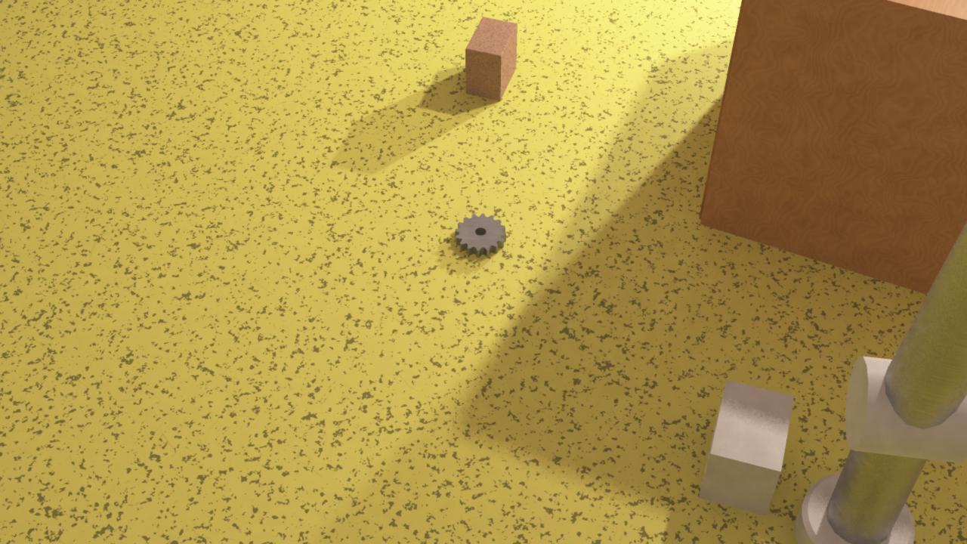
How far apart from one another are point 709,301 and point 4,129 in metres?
0.784

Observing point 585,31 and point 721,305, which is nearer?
point 721,305

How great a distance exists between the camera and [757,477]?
978mm

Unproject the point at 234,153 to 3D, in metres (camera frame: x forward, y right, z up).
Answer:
(1.306, -0.269, 0.128)

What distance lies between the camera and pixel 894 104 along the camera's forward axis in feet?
3.418

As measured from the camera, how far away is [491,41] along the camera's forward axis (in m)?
1.332

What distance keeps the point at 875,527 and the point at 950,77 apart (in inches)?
14.72

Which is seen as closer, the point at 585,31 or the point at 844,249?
the point at 844,249

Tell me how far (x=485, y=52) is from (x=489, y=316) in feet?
1.069

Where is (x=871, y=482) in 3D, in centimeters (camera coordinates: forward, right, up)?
(89.5, 28.7, -15.6)

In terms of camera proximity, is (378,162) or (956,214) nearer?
(956,214)

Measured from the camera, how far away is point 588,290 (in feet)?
3.866

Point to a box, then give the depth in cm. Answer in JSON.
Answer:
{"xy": [491, 58], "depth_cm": 132.3}

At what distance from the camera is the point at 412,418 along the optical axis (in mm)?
1078

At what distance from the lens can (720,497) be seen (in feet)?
3.330

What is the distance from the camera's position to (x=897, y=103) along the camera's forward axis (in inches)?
40.92

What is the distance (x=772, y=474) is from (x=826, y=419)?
0.136 m

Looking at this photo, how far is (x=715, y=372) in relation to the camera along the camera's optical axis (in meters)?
1.113
